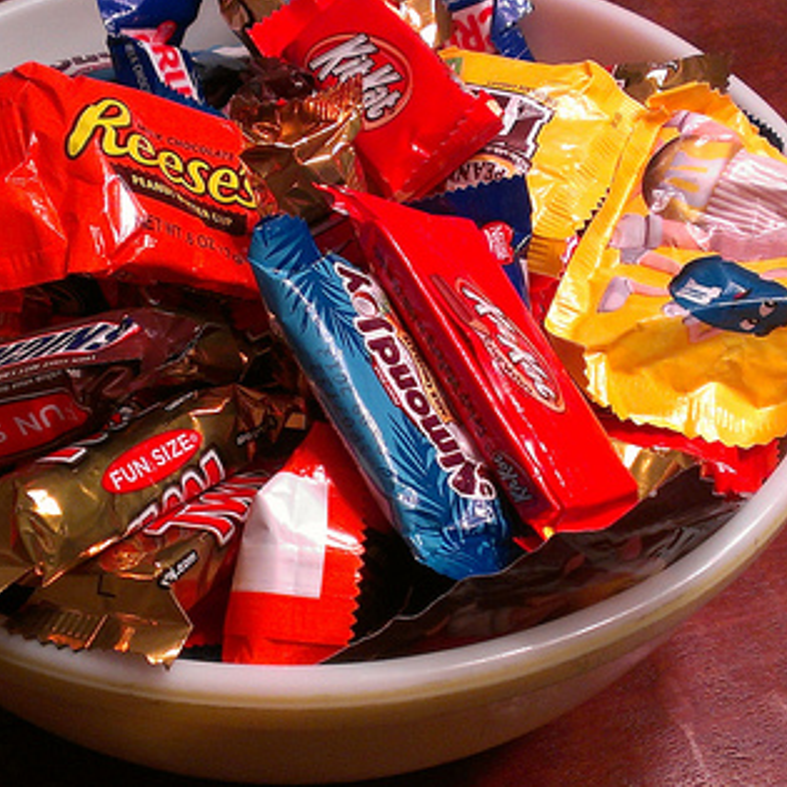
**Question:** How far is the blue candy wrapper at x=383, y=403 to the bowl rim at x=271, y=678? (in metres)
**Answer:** 0.07

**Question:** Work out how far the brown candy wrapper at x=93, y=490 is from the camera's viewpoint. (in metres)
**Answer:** 0.32

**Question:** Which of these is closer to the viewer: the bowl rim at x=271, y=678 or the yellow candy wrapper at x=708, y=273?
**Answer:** bowl rim

